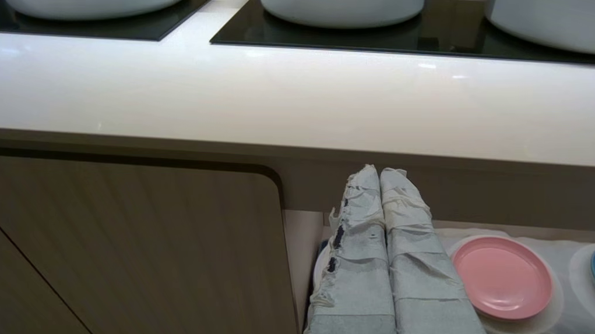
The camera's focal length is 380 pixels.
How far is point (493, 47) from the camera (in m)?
0.638
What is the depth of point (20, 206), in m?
0.504
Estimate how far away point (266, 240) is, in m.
0.508
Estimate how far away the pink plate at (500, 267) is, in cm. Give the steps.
True size: about 19.4 cm
Opposite edges: (487, 236), (523, 319)
Size in pixels = sqrt((523 - 487)^2 + (319 - 236)^2) = 90 px
Distance = focal length * true size / size in pixels = 380 * 19.4 / 90 = 81.9 cm
